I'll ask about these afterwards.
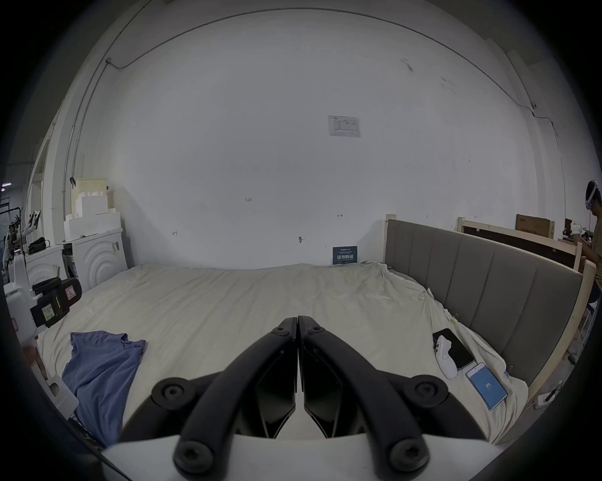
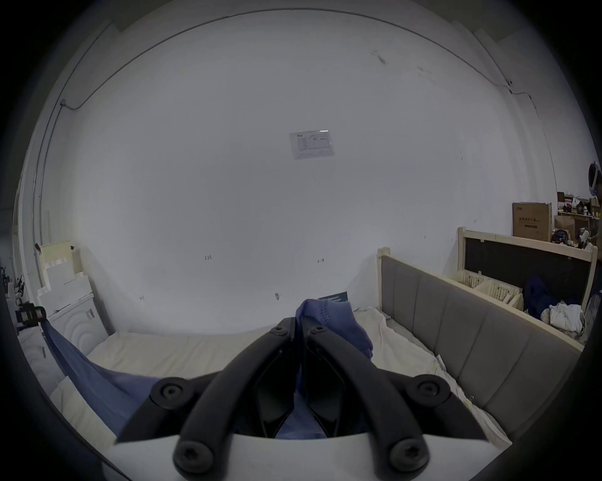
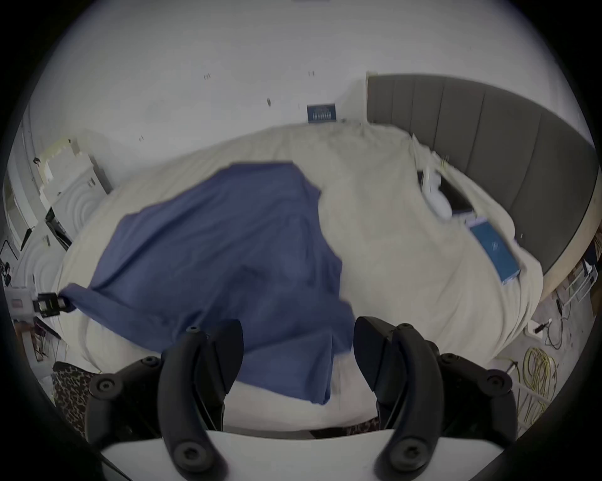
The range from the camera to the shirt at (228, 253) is 11.1 in.
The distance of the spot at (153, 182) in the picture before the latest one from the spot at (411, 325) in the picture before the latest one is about 61.9 in.
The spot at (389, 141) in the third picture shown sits 20.7 in from the camera.
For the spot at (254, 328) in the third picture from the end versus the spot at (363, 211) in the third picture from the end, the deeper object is the spot at (363, 211) in the third picture from the end.
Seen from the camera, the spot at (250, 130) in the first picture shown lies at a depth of 41.5 in.
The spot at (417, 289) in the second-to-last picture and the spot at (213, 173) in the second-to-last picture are 44.0 in apart.
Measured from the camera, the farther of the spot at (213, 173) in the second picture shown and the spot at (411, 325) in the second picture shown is the spot at (213, 173) in the second picture shown.
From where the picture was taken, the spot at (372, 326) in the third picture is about 3.6 in away.
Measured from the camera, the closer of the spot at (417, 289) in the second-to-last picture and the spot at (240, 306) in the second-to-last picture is the spot at (417, 289) in the second-to-last picture.
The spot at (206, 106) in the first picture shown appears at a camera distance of 39.0 in.
